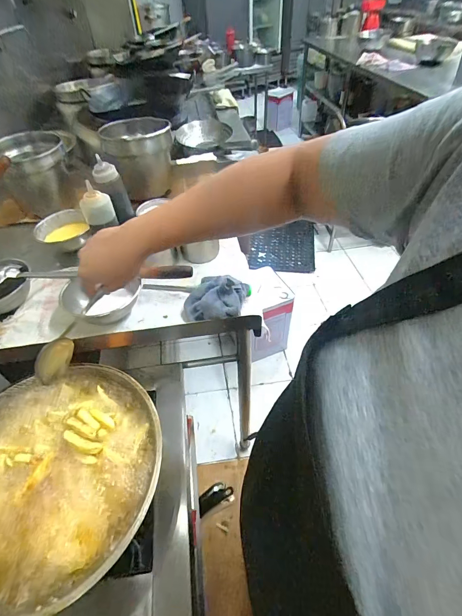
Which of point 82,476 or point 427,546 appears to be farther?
point 82,476

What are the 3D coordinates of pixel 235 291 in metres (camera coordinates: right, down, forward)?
(0.007, -0.037, 0.711)

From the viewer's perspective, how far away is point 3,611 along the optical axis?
15.68 inches

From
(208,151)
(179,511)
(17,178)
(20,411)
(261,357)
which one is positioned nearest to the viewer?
(20,411)

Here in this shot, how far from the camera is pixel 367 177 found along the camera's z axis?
0.870 ft

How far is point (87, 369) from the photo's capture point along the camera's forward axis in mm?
631

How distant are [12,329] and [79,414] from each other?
1.074ft

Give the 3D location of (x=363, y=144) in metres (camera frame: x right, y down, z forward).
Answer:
(0.110, -0.138, 0.272)

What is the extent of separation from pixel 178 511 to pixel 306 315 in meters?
1.655

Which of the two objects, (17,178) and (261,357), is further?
(261,357)

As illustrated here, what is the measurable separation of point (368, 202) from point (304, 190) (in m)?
0.110

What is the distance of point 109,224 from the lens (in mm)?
757

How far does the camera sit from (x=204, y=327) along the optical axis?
67.1 cm

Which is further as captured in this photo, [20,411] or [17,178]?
[17,178]

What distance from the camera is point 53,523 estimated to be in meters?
0.463

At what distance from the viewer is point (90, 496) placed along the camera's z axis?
1.583 feet

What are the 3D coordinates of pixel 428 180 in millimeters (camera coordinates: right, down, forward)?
(131, -86, 219)

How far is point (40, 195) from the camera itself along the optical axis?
1.051m

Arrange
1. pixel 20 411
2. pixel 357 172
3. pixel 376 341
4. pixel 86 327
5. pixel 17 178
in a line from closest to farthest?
pixel 376 341 → pixel 357 172 → pixel 20 411 → pixel 86 327 → pixel 17 178

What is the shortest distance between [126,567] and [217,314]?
43.3 cm

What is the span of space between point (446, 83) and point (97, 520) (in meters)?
2.948

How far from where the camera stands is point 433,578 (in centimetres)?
14.9

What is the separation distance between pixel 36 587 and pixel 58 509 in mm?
85
